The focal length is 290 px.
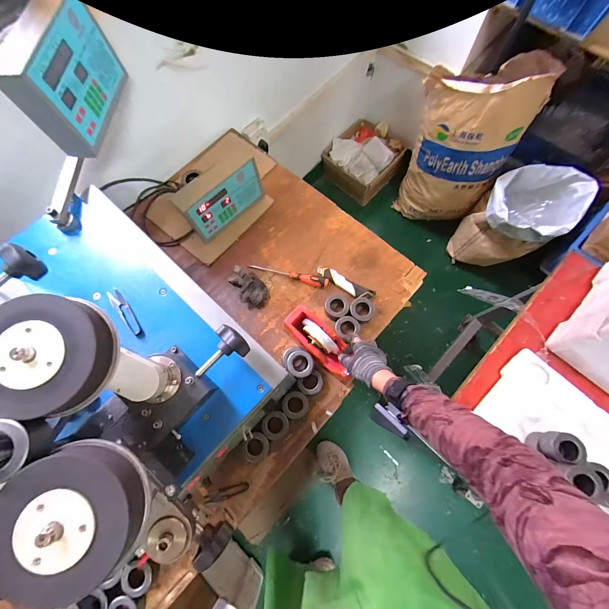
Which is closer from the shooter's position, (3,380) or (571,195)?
(3,380)

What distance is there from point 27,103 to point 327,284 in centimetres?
63.9

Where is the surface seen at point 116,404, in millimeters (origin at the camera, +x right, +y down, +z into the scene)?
(-312, 166, 484)

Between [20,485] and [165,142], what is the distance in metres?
0.839

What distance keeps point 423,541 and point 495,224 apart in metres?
1.116

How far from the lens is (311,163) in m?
1.459

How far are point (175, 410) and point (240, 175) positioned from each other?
56.8cm

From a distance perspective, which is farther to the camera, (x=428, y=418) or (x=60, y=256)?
(x=60, y=256)

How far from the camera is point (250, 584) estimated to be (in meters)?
1.019

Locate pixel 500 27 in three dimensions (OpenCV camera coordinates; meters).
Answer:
(0.698, -0.988, 1.042)

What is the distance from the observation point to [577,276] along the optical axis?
0.704 meters

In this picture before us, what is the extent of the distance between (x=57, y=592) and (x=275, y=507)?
105.2cm

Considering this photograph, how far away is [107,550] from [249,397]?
0.890 feet

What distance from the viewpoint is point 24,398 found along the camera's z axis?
0.999ft

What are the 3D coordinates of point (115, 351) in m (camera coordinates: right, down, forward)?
(-0.231, 0.057, 0.356)

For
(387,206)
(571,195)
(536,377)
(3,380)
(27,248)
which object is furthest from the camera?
(387,206)

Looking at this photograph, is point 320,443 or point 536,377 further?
point 320,443

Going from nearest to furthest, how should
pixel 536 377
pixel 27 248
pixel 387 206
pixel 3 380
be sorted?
pixel 3 380, pixel 27 248, pixel 536 377, pixel 387 206

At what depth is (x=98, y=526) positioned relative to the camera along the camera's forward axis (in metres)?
0.285

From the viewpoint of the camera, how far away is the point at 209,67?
2.594 ft

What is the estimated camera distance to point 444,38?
1.062 meters

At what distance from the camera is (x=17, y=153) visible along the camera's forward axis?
60.2 centimetres

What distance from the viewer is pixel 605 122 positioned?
61.87 inches
